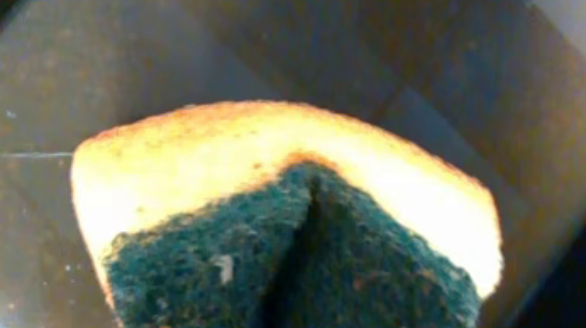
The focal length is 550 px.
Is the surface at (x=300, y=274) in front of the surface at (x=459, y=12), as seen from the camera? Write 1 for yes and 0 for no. 1
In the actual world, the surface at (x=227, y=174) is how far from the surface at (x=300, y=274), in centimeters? 1.6cm
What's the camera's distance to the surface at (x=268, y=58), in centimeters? 15.7cm.
